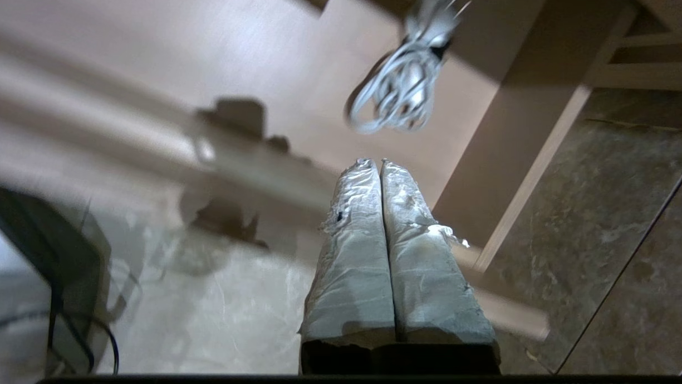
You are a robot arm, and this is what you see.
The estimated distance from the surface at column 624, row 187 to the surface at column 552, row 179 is 9.9 centimetres.
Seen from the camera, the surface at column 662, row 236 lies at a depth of 33.1 centimetres.
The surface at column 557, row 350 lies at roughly 39.4 centimetres from the camera.
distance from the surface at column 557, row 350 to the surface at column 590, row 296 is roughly 7.2 centimetres
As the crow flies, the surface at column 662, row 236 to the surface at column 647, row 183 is 6.0 centimetres.
